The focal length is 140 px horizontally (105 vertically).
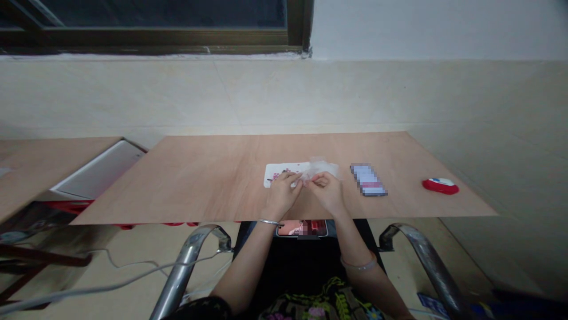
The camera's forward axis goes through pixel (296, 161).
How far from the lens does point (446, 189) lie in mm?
458

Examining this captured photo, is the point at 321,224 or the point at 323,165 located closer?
the point at 321,224

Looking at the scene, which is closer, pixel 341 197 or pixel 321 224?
pixel 341 197

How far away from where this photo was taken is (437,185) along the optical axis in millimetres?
469

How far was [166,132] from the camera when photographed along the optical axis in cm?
69.5

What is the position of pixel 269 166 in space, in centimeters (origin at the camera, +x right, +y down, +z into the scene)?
(-10.4, 2.4, 56.4)

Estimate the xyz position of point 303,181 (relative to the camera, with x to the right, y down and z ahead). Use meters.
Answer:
(0.019, 0.063, 0.358)

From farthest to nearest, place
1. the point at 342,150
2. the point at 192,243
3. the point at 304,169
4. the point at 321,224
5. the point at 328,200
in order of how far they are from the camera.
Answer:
the point at 342,150 > the point at 304,169 > the point at 321,224 > the point at 192,243 > the point at 328,200

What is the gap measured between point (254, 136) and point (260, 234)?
2.008ft

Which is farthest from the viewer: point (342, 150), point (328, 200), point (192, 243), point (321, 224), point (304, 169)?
point (342, 150)

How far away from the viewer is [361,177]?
0.511m

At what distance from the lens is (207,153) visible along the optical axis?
62.9 cm

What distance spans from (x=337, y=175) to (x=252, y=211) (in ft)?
1.060

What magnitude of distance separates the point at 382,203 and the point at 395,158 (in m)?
0.262

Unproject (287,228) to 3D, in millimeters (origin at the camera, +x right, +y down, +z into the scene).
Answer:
(-27, 259, 429)

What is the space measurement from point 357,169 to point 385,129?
0.371 meters

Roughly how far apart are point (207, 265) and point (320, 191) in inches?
21.85

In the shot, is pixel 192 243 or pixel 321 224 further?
pixel 321 224

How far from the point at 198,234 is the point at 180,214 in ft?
0.430

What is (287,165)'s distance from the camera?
570 millimetres

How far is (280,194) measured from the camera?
0.292 metres

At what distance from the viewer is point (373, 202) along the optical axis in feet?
1.463

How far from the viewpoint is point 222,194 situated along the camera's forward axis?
1.552ft
